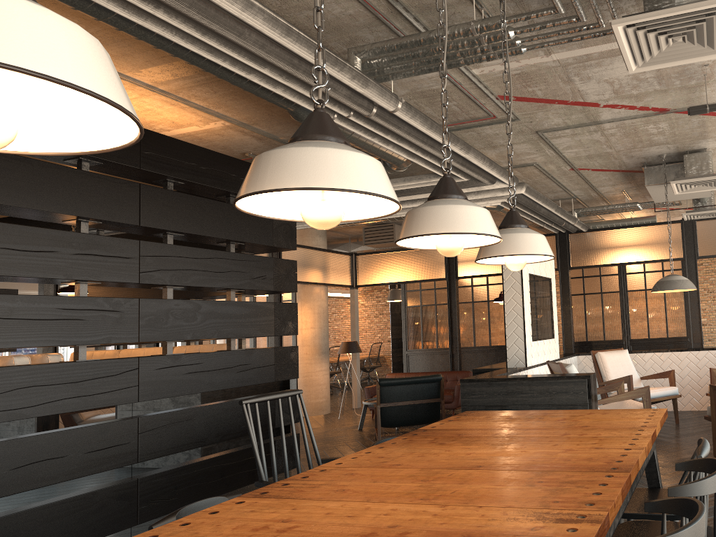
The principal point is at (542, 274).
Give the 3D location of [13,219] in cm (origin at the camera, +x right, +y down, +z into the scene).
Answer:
(-547, -57, 602)

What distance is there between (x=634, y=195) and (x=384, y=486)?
23.9 ft

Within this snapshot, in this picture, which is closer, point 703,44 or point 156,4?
point 156,4

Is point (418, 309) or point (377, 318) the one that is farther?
point (377, 318)

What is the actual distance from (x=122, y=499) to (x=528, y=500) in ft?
11.1

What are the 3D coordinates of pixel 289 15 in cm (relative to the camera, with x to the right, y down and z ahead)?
(-145, -148, 332)

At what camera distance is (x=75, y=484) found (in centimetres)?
342

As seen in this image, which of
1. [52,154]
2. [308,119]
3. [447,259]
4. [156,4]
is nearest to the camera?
[52,154]

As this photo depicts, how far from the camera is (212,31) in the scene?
2.81m

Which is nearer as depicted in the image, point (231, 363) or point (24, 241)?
point (24, 241)

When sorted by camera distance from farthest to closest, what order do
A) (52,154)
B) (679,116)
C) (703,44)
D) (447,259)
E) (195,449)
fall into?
(447,259)
(679,116)
(195,449)
(703,44)
(52,154)

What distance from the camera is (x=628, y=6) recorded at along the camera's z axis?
3430 mm

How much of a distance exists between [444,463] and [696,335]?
23.2 feet

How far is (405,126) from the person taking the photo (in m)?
4.21

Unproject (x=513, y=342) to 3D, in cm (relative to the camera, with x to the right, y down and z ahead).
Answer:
(-31, 73, 626)

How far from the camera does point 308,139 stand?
1.29m

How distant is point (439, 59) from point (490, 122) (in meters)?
1.70

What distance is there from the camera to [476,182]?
587cm

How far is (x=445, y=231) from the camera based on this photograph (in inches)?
71.1

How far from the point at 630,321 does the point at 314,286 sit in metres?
5.34

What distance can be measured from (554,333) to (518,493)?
222 inches

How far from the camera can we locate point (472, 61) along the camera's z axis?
355cm

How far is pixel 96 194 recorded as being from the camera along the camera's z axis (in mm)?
3615
